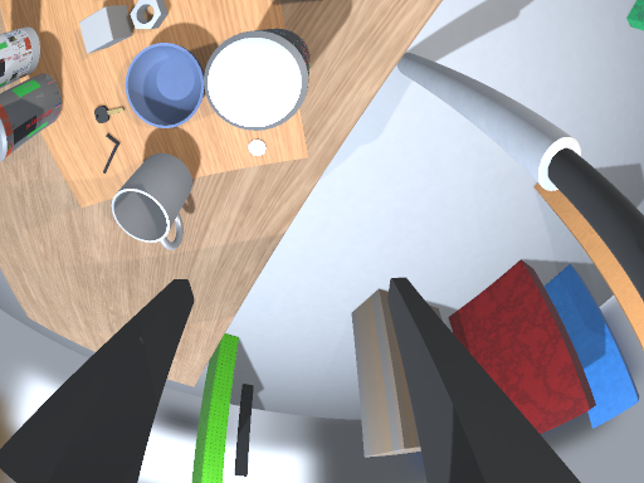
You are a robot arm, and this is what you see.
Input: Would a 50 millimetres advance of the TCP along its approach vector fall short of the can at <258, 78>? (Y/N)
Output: Y
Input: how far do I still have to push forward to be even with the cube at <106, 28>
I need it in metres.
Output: 0.165 metres
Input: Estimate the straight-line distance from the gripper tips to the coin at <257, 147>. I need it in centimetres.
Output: 25.2 centimetres
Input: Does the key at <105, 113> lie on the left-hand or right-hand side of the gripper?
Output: left
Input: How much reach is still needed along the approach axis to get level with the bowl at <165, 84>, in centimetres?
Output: 22.0 centimetres
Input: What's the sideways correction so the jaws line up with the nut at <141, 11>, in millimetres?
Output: 164 millimetres to the left
